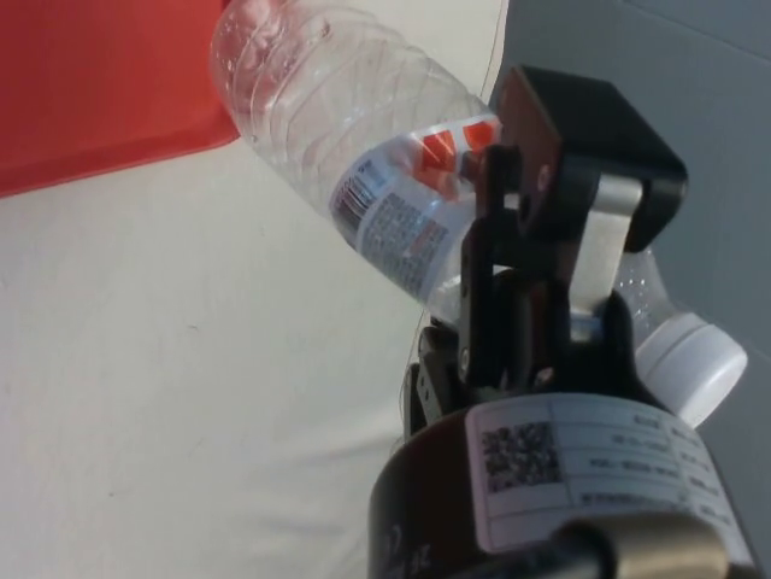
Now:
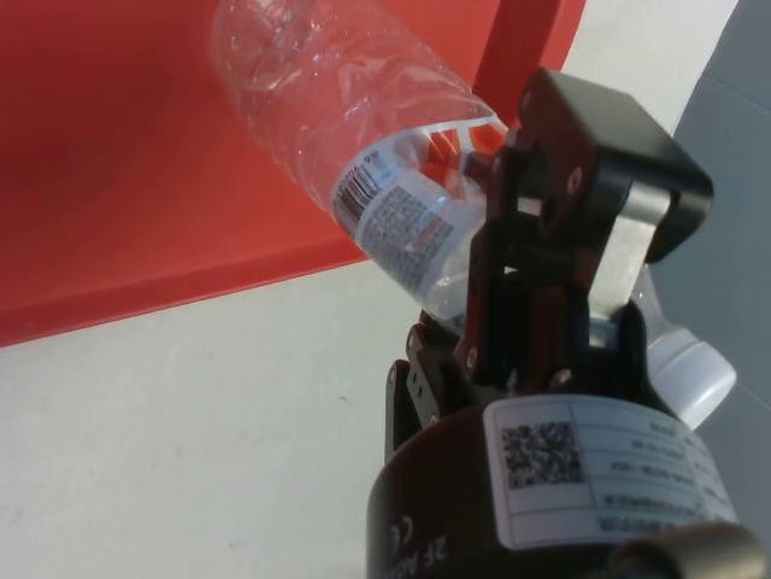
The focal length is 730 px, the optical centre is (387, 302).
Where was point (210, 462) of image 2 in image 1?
[65, 418]
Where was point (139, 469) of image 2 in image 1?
out of view
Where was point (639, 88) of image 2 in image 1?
out of view
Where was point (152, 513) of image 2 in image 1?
[14, 475]
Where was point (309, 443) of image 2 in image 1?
[182, 396]
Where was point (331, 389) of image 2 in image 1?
[189, 335]
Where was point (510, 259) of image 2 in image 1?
moved
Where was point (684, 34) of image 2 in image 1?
out of view
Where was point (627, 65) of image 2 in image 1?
out of view
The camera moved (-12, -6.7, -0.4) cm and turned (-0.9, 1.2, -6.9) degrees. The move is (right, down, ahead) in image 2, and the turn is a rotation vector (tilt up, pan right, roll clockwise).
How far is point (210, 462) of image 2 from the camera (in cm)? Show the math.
Match in image 1: (65, 418)
Lens distortion: small
Without the rotation = (65, 418) rotated by (0.9, -1.2, 6.9) degrees = (36, 367)
Parallax in x = 36 - 210 = -174 px
Pixels from centre = 36 - 387 = -351 px
Depth = (focal length * move right - pixels from centre * move ahead) / parallax = (730 * (-12) - (-351) * (-0.4)) / (-174) = (-8760 - 140.4) / (-174) = -8900.4 / (-174) = 51.2 cm
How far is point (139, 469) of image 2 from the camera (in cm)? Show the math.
Match in image 1: out of view, so can't triangulate
Depth ≈ 47.4 cm
